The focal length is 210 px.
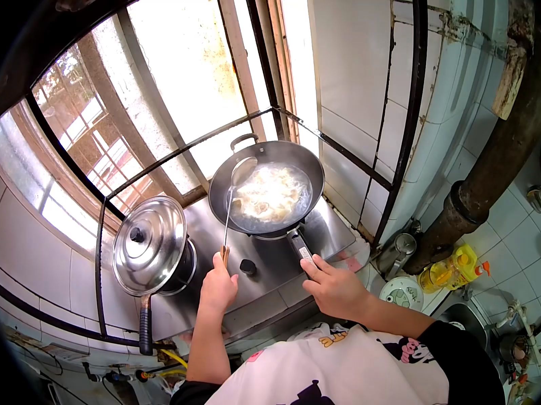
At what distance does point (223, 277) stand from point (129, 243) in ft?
1.145

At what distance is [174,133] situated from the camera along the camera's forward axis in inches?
24.52

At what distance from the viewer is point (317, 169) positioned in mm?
572

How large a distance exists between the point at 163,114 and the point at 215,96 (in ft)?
0.613

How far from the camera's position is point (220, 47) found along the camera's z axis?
1.707 feet

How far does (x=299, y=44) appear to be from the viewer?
515 mm

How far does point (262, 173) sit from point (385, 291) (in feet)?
2.032

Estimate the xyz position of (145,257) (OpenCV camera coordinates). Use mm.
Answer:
(-345, 148, 483)

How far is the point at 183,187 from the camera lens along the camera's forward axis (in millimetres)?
827

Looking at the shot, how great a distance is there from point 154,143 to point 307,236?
23.62 inches

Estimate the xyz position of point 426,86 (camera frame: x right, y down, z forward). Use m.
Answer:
(0.229, -0.178, 0.211)

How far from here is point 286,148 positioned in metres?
0.541

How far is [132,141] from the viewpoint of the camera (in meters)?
0.555

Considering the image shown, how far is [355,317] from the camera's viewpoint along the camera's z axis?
0.283 metres

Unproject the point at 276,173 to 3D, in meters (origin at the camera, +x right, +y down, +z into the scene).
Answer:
(0.018, -0.093, 0.664)

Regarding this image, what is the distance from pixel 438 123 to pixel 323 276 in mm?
332

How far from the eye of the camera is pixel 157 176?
71.6 cm

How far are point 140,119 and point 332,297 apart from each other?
0.715m
